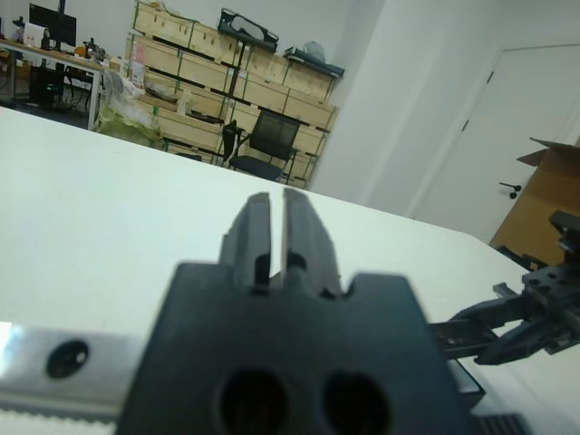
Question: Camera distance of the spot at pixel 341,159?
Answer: about 327 centimeters

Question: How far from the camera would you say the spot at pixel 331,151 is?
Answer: about 324 centimeters

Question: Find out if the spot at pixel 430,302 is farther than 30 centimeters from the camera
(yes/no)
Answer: yes

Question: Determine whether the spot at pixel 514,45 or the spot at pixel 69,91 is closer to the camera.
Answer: the spot at pixel 514,45

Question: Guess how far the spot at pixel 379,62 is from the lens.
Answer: about 286 centimeters

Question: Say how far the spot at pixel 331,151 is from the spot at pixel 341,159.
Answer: about 16 centimeters

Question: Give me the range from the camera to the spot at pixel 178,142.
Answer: about 306 centimeters

